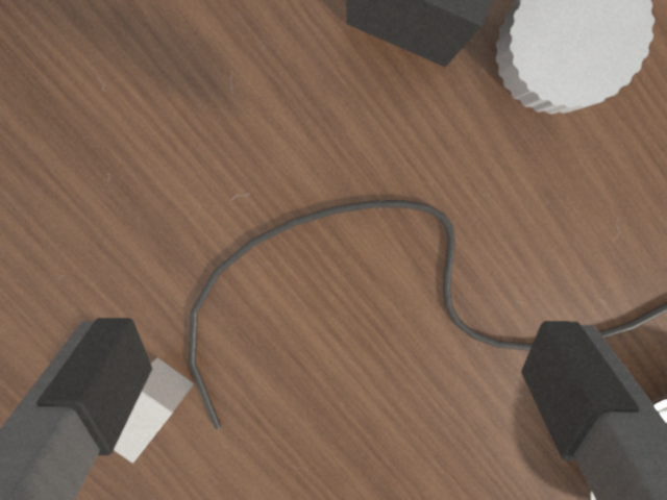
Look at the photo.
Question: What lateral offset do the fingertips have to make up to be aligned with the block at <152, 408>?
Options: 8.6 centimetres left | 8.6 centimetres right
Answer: 8.6 centimetres left

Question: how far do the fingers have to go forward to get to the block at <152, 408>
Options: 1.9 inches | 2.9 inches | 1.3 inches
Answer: 1.3 inches

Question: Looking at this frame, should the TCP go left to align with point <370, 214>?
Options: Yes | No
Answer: No

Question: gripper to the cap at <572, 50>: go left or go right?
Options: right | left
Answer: right

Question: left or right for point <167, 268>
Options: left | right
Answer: left

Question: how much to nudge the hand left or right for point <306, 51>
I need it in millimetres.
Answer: 14 millimetres left

